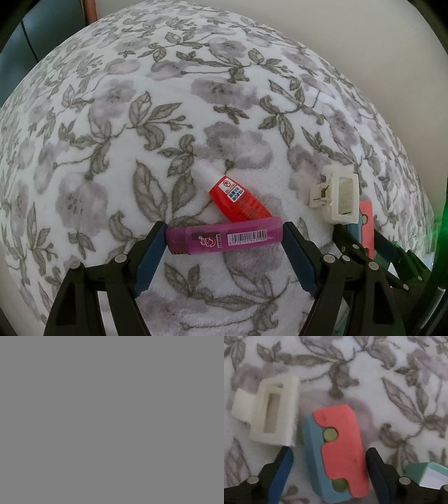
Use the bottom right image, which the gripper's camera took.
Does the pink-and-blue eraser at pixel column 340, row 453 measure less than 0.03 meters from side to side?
No.
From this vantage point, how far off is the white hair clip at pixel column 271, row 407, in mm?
111 millimeters.
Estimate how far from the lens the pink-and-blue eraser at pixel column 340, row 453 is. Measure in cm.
10.7 centimeters.
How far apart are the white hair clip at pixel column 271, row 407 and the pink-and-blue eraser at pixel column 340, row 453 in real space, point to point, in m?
0.060 meters.
